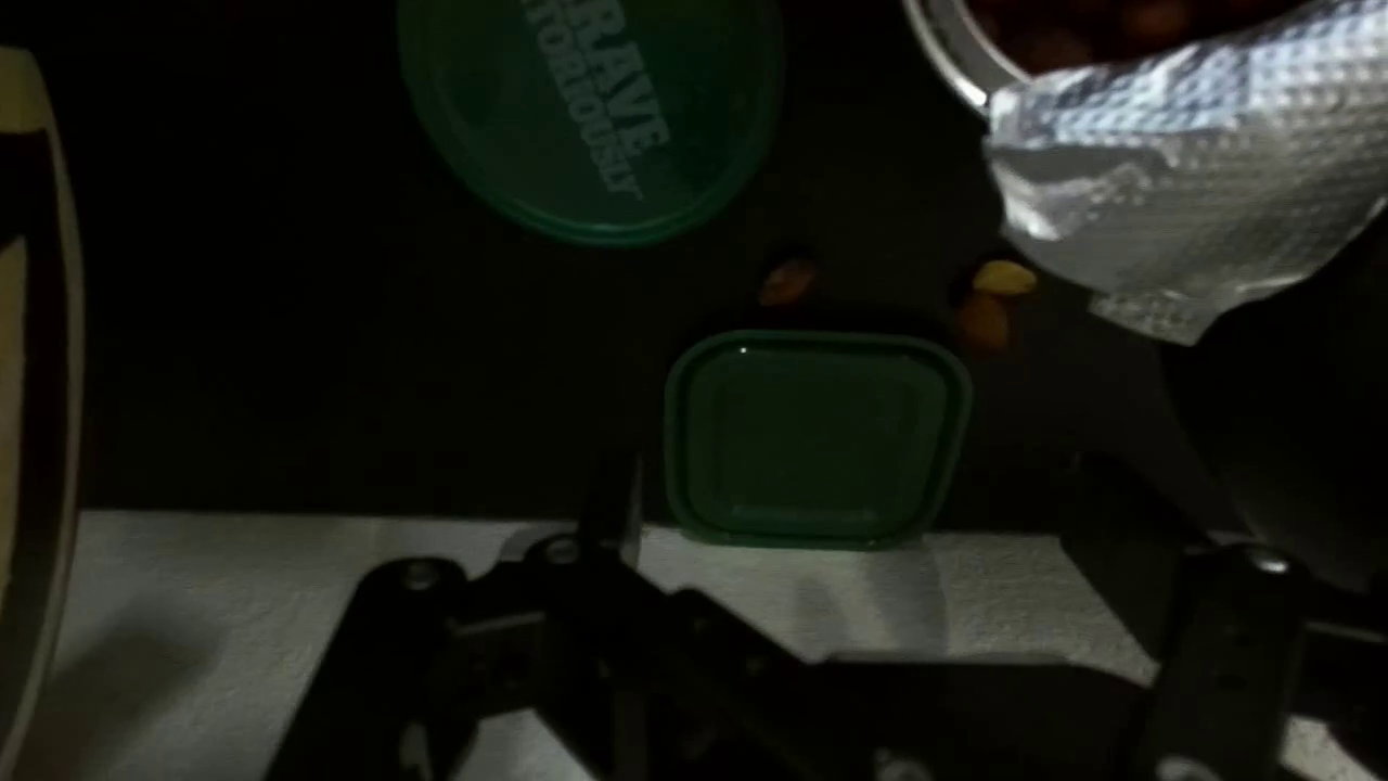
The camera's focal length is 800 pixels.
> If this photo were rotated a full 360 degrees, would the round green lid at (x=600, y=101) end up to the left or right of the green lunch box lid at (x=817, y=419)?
left
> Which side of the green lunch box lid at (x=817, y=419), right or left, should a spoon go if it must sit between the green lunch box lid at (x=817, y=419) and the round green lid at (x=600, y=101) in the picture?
left
